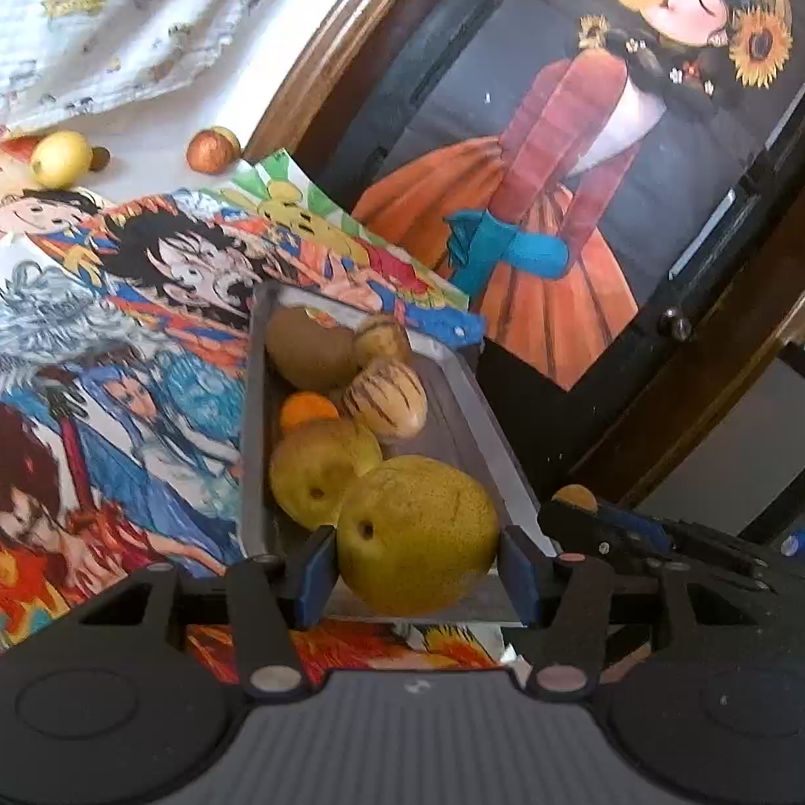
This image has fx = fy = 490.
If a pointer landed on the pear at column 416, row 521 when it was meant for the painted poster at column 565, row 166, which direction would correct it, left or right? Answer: right
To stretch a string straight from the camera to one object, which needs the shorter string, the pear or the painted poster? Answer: the pear
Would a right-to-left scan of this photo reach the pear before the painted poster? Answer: no
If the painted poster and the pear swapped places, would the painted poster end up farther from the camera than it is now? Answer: no
